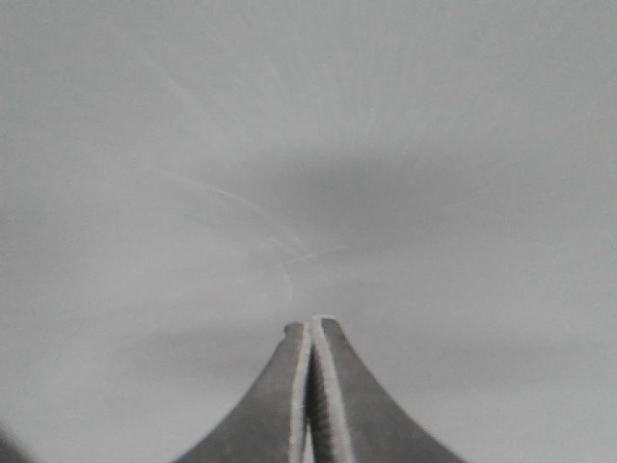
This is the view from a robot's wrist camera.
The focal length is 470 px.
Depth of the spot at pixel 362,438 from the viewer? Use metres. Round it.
0.07 metres.
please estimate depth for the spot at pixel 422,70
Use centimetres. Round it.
Roughly 18 centimetres from the viewpoint.
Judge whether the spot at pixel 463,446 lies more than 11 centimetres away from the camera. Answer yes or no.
yes
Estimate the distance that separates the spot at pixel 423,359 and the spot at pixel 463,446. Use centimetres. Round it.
That's roughly 4 centimetres.
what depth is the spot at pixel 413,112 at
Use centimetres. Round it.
I'd estimate 18 centimetres.
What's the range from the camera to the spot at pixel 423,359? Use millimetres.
I'd say 187 millimetres.
